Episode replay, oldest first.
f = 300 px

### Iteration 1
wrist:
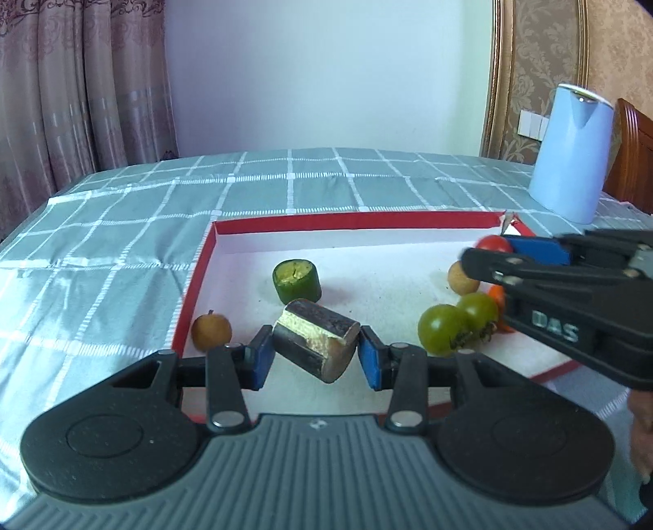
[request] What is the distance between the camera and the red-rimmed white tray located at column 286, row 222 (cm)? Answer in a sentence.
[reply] That's 27.6 centimetres.
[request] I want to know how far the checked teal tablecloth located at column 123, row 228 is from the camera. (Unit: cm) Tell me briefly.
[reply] 32.5 centimetres from the camera.
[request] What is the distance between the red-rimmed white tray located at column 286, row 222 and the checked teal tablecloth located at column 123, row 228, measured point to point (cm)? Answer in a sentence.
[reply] That's roughly 22.1 centimetres.

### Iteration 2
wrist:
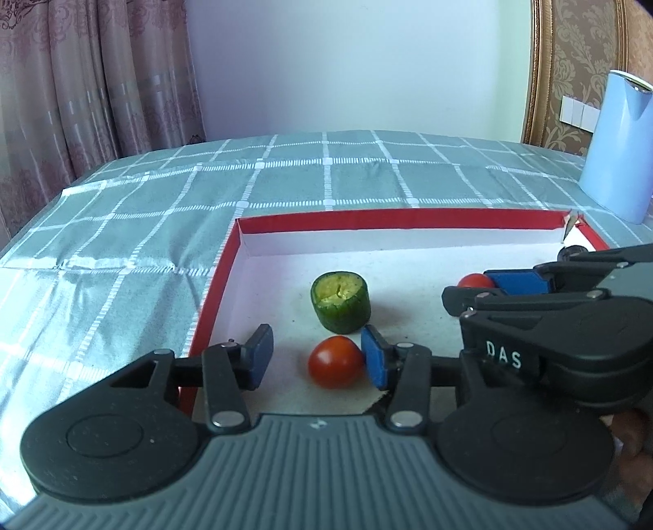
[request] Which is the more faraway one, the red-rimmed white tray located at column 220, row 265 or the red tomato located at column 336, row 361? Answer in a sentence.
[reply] My answer is the red-rimmed white tray.
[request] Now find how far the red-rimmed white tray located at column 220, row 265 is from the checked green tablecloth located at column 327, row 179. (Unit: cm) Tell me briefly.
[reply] Around 20.8 centimetres, point to point.
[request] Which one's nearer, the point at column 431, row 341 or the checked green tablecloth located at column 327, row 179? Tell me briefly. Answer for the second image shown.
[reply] Should be the point at column 431, row 341.
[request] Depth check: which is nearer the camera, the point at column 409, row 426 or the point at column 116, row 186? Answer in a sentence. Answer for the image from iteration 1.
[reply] The point at column 409, row 426 is closer to the camera.
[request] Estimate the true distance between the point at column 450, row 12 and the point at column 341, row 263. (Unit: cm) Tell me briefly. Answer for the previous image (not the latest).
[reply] 104.3 centimetres or so.
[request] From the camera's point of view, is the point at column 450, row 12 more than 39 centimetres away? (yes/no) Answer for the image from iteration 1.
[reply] Yes
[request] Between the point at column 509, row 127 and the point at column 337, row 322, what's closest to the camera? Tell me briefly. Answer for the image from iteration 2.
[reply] The point at column 337, row 322.
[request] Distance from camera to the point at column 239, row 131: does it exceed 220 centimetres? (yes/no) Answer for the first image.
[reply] No
